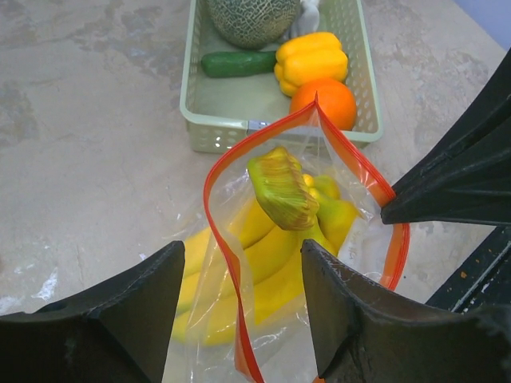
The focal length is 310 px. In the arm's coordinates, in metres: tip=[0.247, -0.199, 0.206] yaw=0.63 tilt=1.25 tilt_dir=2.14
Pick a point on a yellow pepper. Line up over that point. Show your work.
Yellow pepper: pixel (313, 56)
Going straight down, the gripper lands at: (232, 264)
Offset right in the picture ≈ 0.094 m
Offset up in the picture ≈ 0.260 m
Picture right, in the arm's axes = (cos(yaw), sin(yaw)) = (cos(0.63), sin(0.63)) = (0.808, 0.589)
Picture up, in the arm's axes = (-sin(yaw), cos(yaw)) = (-0.589, 0.808)
Move = offset right × picture right + offset up × picture up = 0.094 × (0.808, 0.589) + 0.260 × (-0.589, 0.808) = (-0.077, 0.265) m
Target = tip + move = (0.247, -0.199) + (-0.077, 0.265) = (0.170, 0.066) m
Distance to move = √((-0.077)² + 0.265²) = 0.276 m
Lined up before moving (within 0.02 m)? 0.276 ≥ 0.02, so no
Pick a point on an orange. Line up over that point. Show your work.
Orange: pixel (336, 99)
Going straight down, the gripper lands at: (232, 264)
Offset right in the picture ≈ 0.116 m
Offset up in the picture ≈ 0.196 m
Picture right, in the arm's axes = (cos(yaw), sin(yaw)) = (cos(0.63), sin(0.63)) = (0.808, 0.589)
Picture up, in the arm's axes = (-sin(yaw), cos(yaw)) = (-0.589, 0.808)
Move = offset right × picture right + offset up × picture up = 0.116 × (0.808, 0.589) + 0.196 × (-0.589, 0.808) = (-0.022, 0.227) m
Target = tip + move = (0.247, -0.199) + (-0.022, 0.227) = (0.225, 0.028) m
Distance to move = √((-0.022)² + 0.227²) = 0.228 m
Lined up before moving (within 0.02 m)? 0.228 ≥ 0.02, so no
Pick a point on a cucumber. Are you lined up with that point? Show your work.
Cucumber: pixel (219, 64)
Going straight down, the gripper lands at: (232, 264)
Offset right in the picture ≈ -0.015 m
Offset up in the picture ≈ 0.267 m
Picture right, in the arm's axes = (cos(yaw), sin(yaw)) = (cos(0.63), sin(0.63)) = (0.808, 0.589)
Picture up, in the arm's axes = (-sin(yaw), cos(yaw)) = (-0.589, 0.808)
Move = offset right × picture right + offset up × picture up = -0.015 × (0.808, 0.589) + 0.267 × (-0.589, 0.808) = (-0.169, 0.207) m
Target = tip + move = (0.247, -0.199) + (-0.169, 0.207) = (0.078, 0.008) m
Distance to move = √((-0.169)² + 0.207²) = 0.267 m
Lined up (within 0.02 m)? 0.267 ≥ 0.02, so no
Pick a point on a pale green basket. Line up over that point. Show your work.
Pale green basket: pixel (222, 109)
Going straight down, the gripper lands at: (232, 264)
Offset right in the picture ≈ -0.006 m
Offset up in the picture ≈ 0.218 m
Picture right, in the arm's axes = (cos(yaw), sin(yaw)) = (cos(0.63), sin(0.63)) = (0.808, 0.589)
Picture up, in the arm's axes = (-sin(yaw), cos(yaw)) = (-0.589, 0.808)
Move = offset right × picture right + offset up × picture up = -0.006 × (0.808, 0.589) + 0.218 × (-0.589, 0.808) = (-0.133, 0.173) m
Target = tip + move = (0.247, -0.199) + (-0.133, 0.173) = (0.114, -0.026) m
Distance to move = √((-0.133)² + 0.173²) = 0.218 m
Lined up before moving (within 0.02 m)? 0.218 ≥ 0.02, so no
